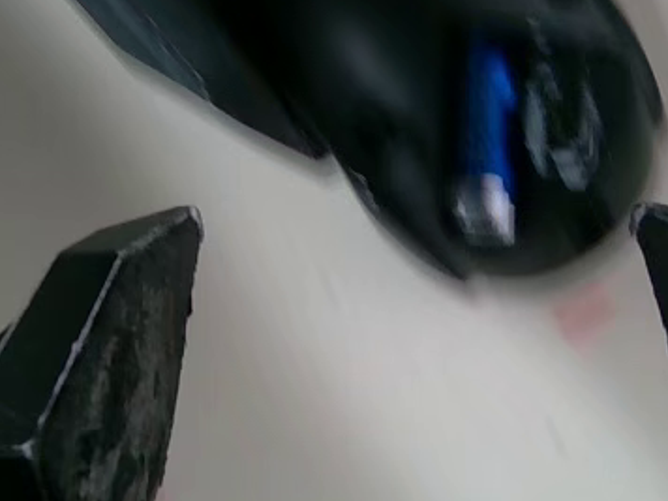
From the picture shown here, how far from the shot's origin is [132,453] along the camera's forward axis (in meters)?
0.07

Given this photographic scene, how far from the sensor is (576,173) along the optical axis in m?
0.13

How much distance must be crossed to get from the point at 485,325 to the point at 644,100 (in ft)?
0.18

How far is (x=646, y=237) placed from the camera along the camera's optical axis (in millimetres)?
103

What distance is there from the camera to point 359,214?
0.15 m

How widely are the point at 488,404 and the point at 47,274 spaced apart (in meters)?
0.10

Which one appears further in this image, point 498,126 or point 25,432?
point 498,126

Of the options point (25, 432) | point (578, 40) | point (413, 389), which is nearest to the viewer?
point (25, 432)

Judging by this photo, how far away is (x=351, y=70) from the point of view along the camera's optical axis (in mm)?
131

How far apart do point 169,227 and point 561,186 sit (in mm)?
74

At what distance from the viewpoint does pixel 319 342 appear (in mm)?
155

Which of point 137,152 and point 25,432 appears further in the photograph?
point 137,152

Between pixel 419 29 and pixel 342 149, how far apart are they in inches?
1.06

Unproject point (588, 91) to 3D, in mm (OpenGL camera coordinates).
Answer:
(45, 28, -125)

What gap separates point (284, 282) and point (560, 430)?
6.3cm

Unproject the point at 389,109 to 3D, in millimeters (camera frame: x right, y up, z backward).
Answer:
(10, 26, -131)

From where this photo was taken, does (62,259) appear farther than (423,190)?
No

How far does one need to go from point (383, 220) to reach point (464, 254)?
0.69 inches

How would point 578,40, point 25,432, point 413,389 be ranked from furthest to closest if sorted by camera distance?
point 413,389 → point 578,40 → point 25,432

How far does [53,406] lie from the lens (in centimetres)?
6.0

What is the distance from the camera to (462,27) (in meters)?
0.13

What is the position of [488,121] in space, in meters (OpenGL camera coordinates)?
(0.027, 0.023, -0.127)

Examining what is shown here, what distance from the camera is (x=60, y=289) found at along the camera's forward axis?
6.9cm
